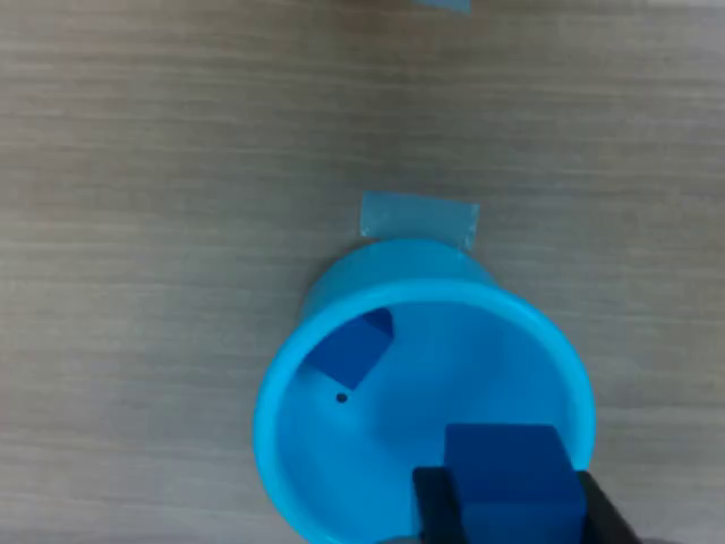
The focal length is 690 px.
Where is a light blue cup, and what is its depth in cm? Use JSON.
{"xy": [474, 356], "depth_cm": 26.7}
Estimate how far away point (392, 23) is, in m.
0.236
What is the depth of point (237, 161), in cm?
25.0
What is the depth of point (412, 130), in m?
0.248
